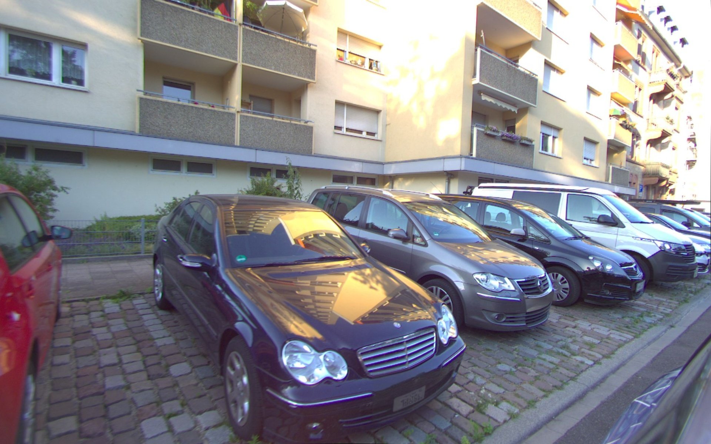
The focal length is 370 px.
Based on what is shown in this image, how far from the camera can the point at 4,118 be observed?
8.71 metres

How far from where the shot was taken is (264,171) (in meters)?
13.3

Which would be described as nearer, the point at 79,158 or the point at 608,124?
the point at 79,158

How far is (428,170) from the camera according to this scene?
13762 millimetres

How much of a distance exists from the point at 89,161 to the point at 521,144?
49.8 ft

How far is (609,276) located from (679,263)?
2.82 m

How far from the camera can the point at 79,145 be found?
33.3 feet

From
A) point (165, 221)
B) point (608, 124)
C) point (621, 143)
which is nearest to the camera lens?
point (165, 221)

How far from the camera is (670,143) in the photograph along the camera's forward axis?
99.1 ft

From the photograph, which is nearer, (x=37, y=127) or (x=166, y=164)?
(x=37, y=127)

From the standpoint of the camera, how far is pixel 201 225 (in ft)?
11.7

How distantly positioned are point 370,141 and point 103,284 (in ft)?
39.7

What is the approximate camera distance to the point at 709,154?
113 ft

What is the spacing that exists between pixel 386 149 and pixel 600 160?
14288 millimetres

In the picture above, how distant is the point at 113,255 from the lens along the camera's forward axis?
6856 mm

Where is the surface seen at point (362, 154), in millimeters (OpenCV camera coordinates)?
(485, -2575, 15555)

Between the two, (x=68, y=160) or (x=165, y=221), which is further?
(x=68, y=160)

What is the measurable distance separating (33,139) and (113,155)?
1853 mm

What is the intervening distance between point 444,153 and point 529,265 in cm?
988

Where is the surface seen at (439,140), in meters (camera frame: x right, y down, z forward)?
(3.37, -2.83, 13.95)

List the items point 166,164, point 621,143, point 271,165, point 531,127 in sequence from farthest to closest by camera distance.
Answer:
point 621,143 → point 531,127 → point 271,165 → point 166,164

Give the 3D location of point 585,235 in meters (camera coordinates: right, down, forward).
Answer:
(4.09, 0.30, 6.40)

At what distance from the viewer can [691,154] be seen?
36938 millimetres
